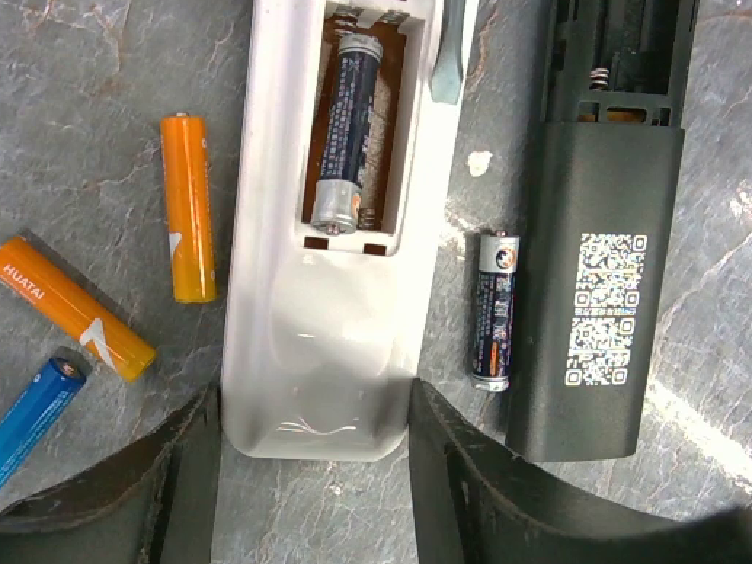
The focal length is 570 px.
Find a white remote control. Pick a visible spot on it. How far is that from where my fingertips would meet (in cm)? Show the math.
Where the fingertips would meet: pixel (315, 400), depth ≈ 14.9 cm
White remote control: pixel (316, 369), depth ≈ 13.9 cm
Forward = object depth - fingertip depth = 13.9 - 14.9 = -1.0 cm
Right of the fingertips ≈ 0.0 cm
Down from the fingertips ≈ -0.9 cm
Total distance = √(forward² + right² + down²) = √((-1.0)² + 0.0² + (-0.9)²) = 1.3 cm
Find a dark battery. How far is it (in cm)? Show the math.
Pixel: (496, 310)
Opposite edges: (488, 390), (499, 233)
Size in pixels = √((499 - 488)² + (390 - 233)²) = 157 px
Actual size ≈ 4.2 cm
Distance from the camera = focal length · actual size / size in pixels = 570 · 4.2 / 157 = 15.2 cm
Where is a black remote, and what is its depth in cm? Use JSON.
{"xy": [605, 266], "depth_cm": 14.6}
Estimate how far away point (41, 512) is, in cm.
7.0
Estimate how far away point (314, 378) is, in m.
0.140
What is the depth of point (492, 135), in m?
0.149
